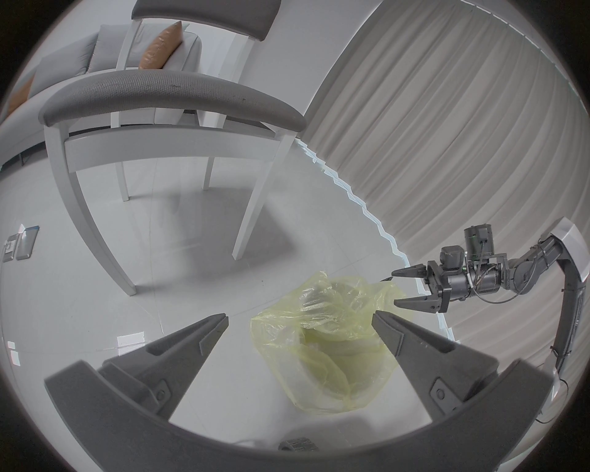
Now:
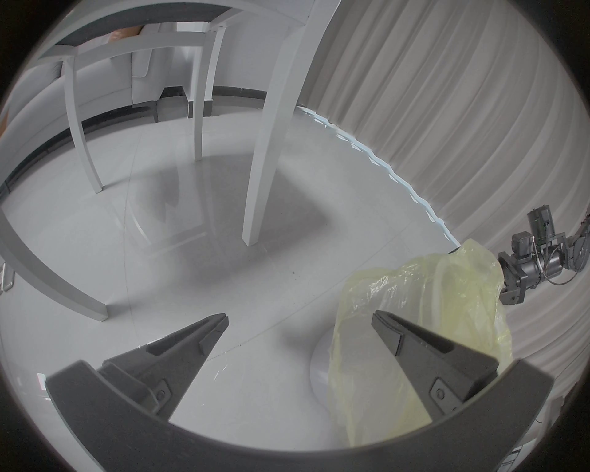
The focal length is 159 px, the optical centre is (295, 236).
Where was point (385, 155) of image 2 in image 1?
[362, 193]
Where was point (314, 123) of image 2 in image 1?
[304, 156]
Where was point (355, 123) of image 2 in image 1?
[341, 161]
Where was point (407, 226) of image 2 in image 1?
[365, 256]
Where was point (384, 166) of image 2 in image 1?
[359, 202]
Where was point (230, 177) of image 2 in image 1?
[227, 207]
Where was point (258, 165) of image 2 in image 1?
[247, 218]
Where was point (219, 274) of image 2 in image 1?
[215, 275]
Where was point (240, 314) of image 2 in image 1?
[225, 301]
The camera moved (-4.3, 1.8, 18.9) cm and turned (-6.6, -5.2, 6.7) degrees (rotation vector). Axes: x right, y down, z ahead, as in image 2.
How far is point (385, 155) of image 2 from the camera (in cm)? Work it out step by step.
In image 1: (362, 193)
Lens distortion: too large to triangulate
Depth by eye ≈ 108.8 cm
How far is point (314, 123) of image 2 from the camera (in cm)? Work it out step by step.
In image 1: (304, 156)
Lens distortion: too large to triangulate
Depth by eye ≈ 124.5 cm
